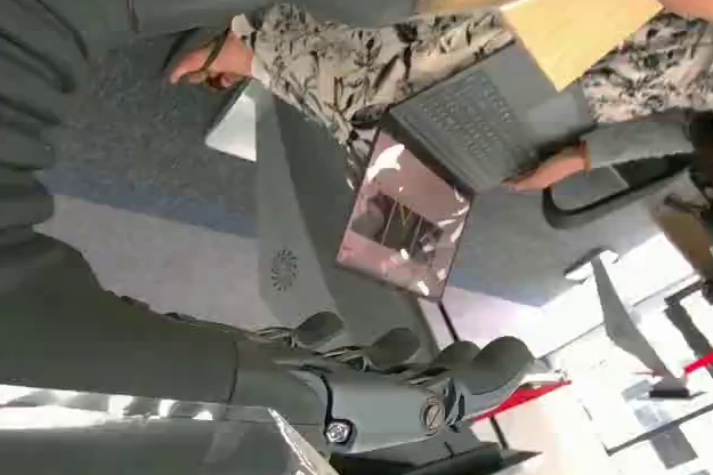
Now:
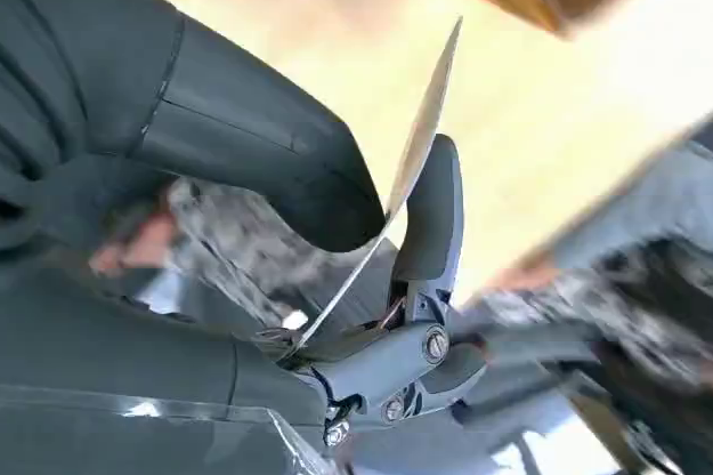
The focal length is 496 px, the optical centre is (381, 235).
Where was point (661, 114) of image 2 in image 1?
out of view
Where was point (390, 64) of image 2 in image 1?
out of view
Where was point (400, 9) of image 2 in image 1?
out of view
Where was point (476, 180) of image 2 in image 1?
out of view
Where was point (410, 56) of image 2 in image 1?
out of view
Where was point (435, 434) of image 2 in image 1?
[512, 258]
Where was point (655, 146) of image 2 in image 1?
out of view
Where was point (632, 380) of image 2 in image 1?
out of view
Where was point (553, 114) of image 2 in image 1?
out of view
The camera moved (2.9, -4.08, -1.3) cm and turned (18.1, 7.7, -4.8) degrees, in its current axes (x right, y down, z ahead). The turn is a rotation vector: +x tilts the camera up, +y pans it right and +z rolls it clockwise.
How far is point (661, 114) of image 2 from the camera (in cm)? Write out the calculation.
In image 1: out of view, so can't triangulate
Estimated depth ≈ 51.3 cm
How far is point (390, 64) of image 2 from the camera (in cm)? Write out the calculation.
In image 1: out of view, so can't triangulate
Estimated depth ≈ 35.2 cm
